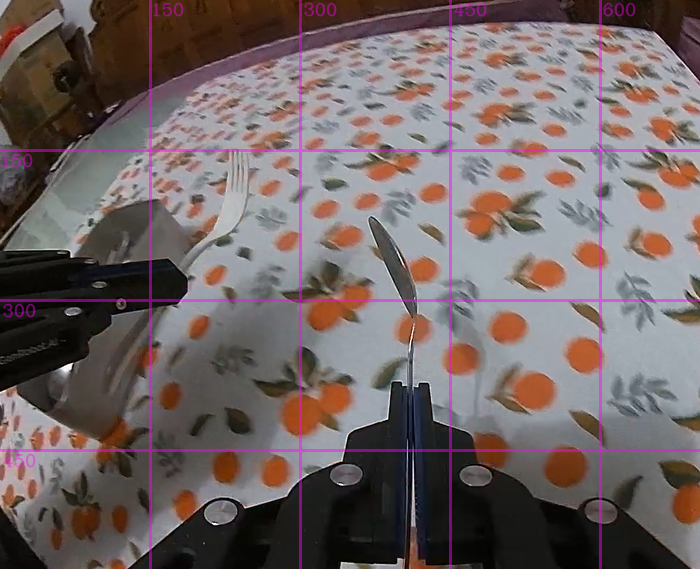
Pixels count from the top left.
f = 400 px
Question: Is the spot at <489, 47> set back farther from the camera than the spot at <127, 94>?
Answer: no

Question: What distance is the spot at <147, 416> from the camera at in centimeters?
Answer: 25.6

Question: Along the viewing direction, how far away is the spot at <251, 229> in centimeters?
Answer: 34.0

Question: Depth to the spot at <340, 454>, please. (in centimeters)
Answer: 19.7

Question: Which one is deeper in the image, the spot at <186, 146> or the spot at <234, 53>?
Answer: spot at <234, 53>

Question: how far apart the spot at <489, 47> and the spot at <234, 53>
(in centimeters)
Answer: 122.2

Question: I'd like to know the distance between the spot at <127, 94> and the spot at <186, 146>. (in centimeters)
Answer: 157.8

